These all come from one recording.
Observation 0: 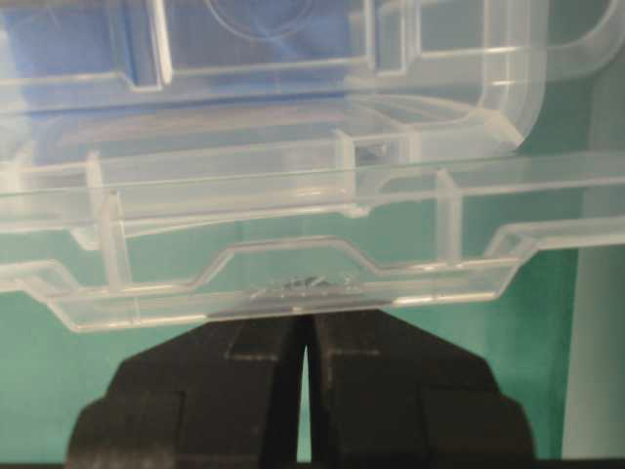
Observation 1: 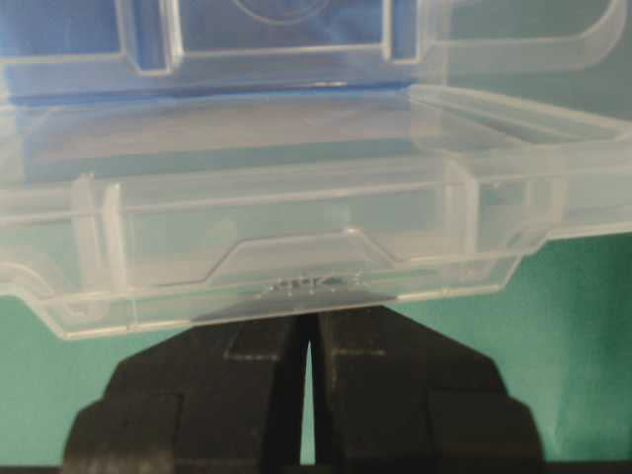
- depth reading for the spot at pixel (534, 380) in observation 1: 29.3 cm
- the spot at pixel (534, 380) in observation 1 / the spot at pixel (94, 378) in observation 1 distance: 19.4 cm
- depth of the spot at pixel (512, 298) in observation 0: 35.7 cm
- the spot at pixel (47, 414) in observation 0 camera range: 34.8 cm
